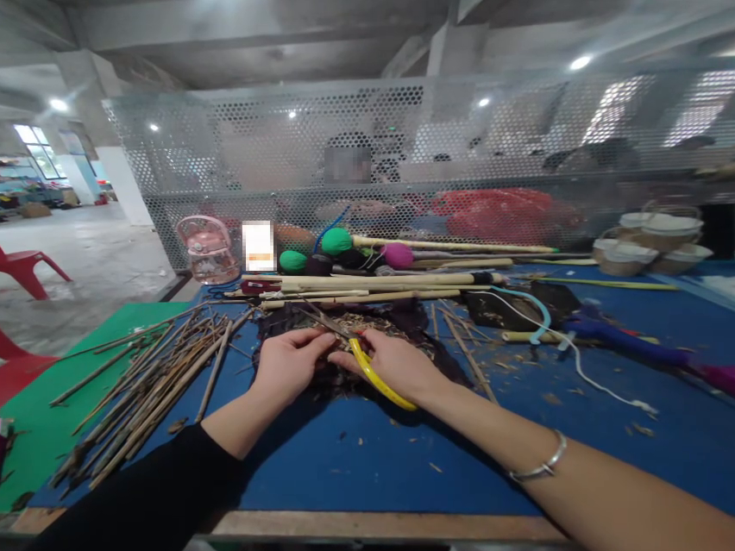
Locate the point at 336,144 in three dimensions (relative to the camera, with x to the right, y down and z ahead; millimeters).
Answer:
(-131, -727, 1102)

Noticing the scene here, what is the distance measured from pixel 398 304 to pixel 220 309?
0.334 metres

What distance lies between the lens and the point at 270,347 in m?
0.295

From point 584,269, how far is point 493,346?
1.564ft

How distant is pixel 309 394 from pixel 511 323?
0.361 meters

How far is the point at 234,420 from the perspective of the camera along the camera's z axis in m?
0.226

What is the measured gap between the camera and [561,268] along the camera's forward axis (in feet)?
2.561

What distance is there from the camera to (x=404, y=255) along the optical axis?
0.632 meters

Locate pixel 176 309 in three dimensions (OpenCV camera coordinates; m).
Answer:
(-0.391, 0.097, 0.484)

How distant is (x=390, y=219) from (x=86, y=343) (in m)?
0.959

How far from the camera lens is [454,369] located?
0.407 meters

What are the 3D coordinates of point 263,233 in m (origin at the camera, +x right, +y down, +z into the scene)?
(-0.254, -0.139, 0.620)

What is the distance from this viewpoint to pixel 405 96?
11.559ft

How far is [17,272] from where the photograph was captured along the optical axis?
1.535 metres

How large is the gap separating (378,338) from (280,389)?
0.139 metres

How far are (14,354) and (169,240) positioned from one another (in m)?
0.904

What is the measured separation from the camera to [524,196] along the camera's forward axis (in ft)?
2.822

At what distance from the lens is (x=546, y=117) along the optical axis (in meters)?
5.689
